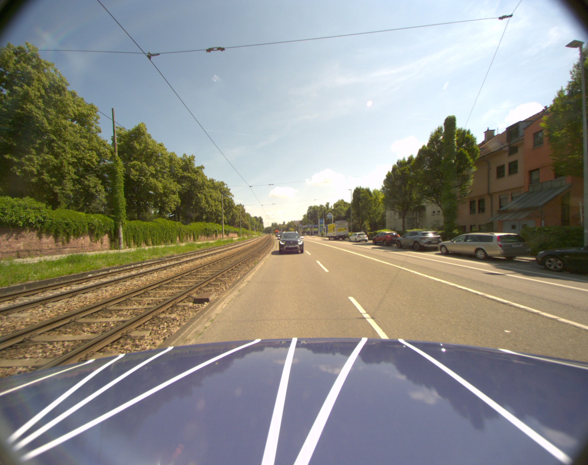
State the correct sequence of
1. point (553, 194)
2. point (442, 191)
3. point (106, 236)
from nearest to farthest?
point (553, 194) → point (106, 236) → point (442, 191)

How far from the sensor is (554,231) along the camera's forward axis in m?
10.9

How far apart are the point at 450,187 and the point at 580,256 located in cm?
1261

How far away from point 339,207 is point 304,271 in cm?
6859

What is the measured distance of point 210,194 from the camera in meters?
38.4

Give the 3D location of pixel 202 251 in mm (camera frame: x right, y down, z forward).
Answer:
(-8494, 1527, 19008)

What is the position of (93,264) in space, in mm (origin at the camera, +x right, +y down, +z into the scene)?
(-9219, 1363, 9433)

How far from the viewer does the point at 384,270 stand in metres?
8.40

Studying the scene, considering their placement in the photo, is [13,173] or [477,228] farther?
[477,228]

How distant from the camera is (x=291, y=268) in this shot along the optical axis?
31.4 feet

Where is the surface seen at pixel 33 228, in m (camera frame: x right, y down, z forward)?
(-16.02, -0.37, 12.65)

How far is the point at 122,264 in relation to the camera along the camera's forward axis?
33.6 feet

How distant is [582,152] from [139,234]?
31.6m

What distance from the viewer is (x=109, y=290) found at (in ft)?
21.3

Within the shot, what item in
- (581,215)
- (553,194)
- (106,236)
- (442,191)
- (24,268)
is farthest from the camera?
(442,191)

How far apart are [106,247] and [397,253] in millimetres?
23925

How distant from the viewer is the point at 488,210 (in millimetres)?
20608

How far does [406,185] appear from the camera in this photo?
1029 inches

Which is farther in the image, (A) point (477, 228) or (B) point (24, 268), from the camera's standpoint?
(A) point (477, 228)

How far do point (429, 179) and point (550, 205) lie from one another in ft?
27.5

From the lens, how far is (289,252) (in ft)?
48.7

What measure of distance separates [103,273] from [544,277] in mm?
17433

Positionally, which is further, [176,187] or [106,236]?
[176,187]
